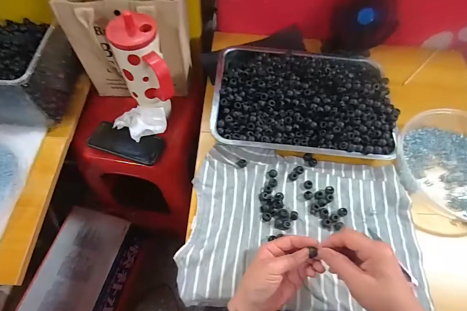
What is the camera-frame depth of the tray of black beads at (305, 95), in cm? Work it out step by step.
Edge pixels: (213, 95), (399, 115)
Physical size parallel to the image plane: about 36.9 cm
Apparent size = sqrt((399 - 213)^2 + (115 - 95)^2) = 187 px
Focal length: about 260 px
Depth = focal length * physical size / apparent size = 260 * 36.9 / 187 = 51.3 cm
